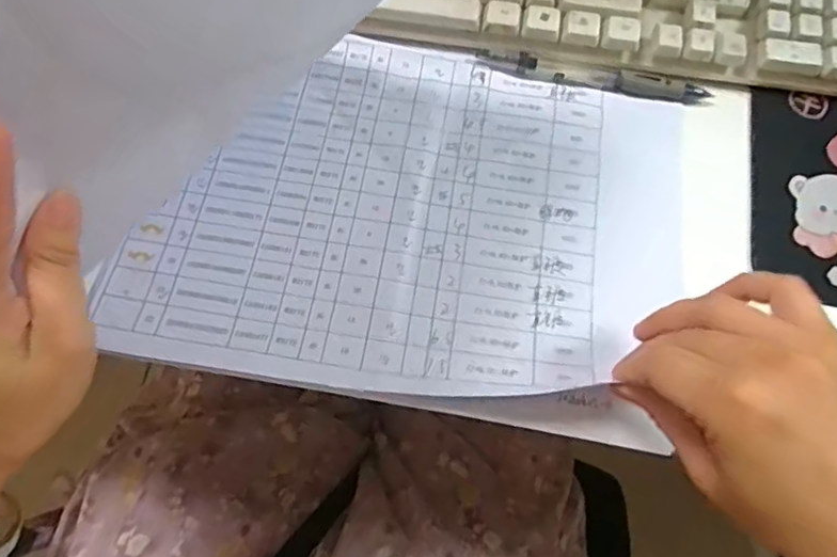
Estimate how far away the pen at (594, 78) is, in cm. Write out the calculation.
Opposite edges: (477, 58), (709, 98)
True size across the line of sight ≈ 14.4 cm
Size in pixels = sqrt((709 - 477)^2 + (98 - 58)^2) = 235 px
Focal length ≈ 630 px
Distance from the camera = focal length * true size / size in pixels = 630 * 14.4 / 235 = 38.6 cm
